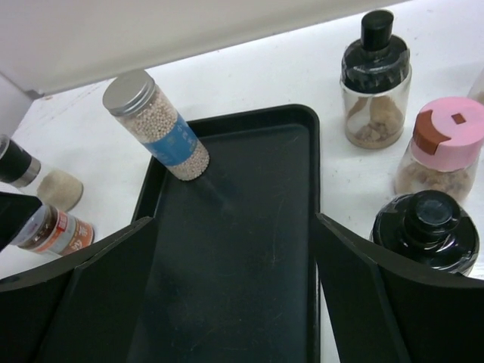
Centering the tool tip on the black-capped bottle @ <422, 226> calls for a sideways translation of 3.9 in to the right.
